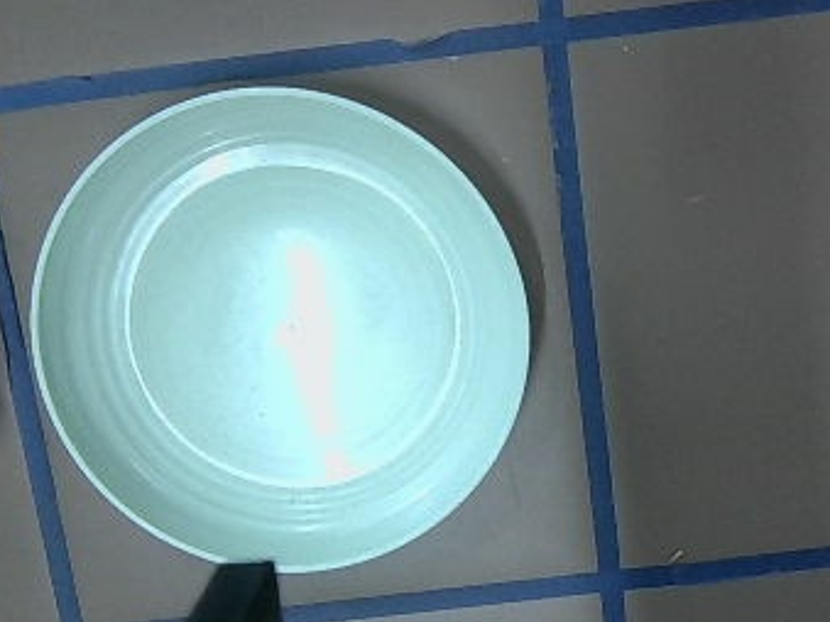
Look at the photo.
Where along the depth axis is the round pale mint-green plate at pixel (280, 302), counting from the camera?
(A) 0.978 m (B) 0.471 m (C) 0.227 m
B
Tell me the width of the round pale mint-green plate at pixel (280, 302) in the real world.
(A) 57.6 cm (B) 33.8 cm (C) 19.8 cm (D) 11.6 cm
C
